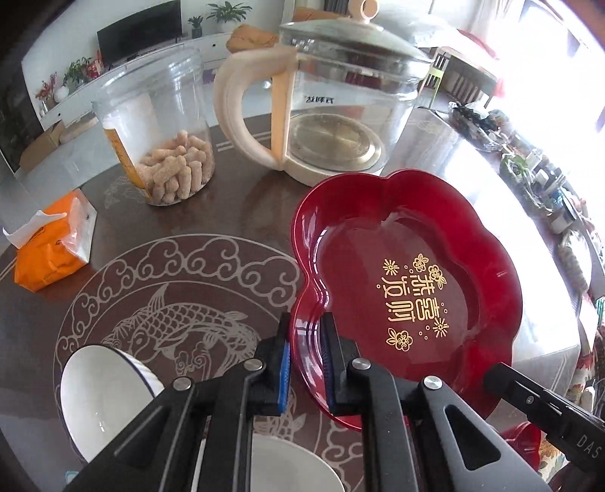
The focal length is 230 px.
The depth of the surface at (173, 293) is 18.9 cm.
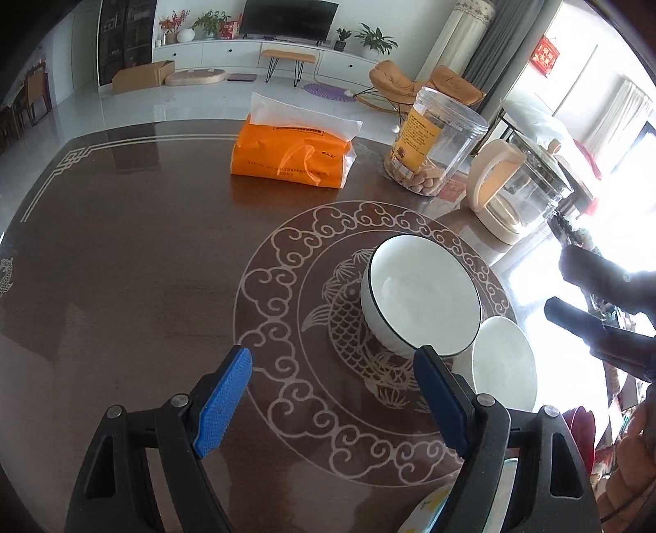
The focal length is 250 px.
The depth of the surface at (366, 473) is 16.2 cm.
